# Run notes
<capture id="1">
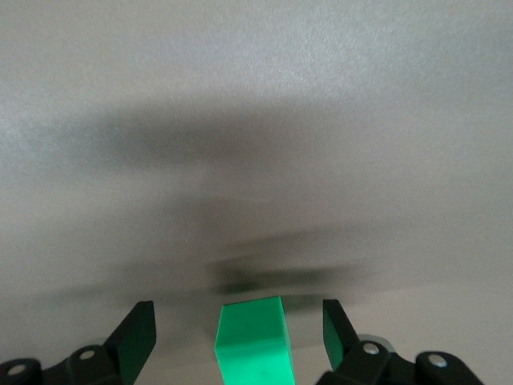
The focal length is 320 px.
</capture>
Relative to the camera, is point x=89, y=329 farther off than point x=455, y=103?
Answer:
Yes
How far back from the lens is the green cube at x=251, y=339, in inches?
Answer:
6.0
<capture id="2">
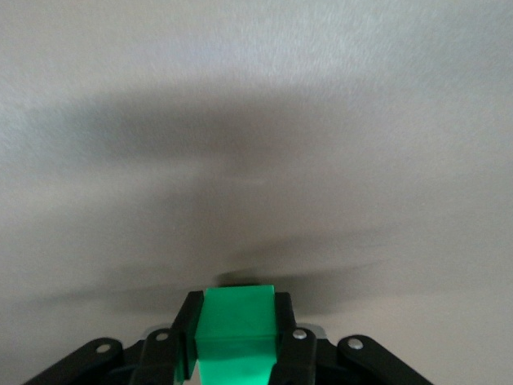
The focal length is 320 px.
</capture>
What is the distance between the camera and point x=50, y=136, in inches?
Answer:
5.7
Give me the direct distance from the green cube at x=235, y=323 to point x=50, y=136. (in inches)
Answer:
4.7
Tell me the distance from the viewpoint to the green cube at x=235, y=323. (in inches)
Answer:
5.4
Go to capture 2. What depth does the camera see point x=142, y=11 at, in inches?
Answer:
5.0
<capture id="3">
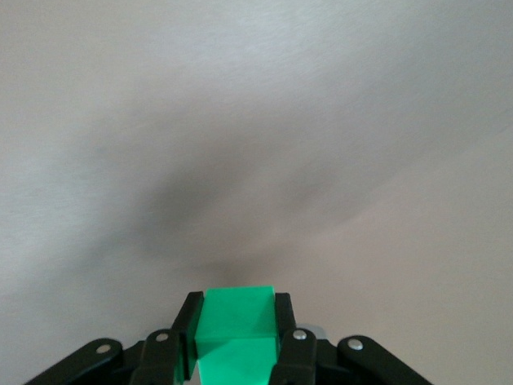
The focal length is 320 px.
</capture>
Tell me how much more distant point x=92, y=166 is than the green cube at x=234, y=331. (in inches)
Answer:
3.2
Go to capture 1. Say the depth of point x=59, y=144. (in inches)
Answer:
6.3
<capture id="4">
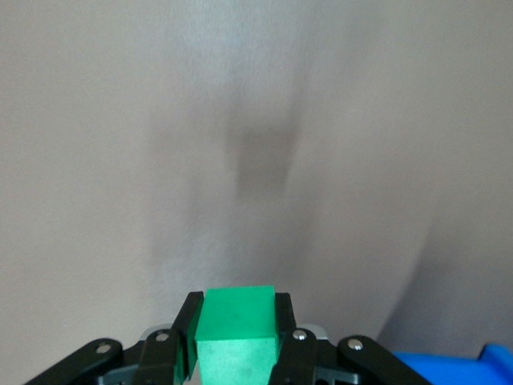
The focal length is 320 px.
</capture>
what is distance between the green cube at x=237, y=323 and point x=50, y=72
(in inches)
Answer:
8.1
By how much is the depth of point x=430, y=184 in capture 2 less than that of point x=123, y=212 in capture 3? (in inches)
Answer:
2.9
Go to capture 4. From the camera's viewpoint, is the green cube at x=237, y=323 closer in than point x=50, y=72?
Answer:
Yes
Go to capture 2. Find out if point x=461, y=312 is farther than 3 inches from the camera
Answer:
Yes
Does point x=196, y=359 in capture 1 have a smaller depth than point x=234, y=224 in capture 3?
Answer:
Yes
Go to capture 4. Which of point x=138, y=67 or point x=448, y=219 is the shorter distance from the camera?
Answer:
point x=138, y=67
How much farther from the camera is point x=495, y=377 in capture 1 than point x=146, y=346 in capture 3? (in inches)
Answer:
3.4
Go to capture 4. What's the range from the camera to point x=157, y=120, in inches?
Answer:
9.0
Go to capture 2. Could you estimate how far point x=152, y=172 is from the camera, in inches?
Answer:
5.9
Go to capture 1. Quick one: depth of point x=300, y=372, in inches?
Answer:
7.8
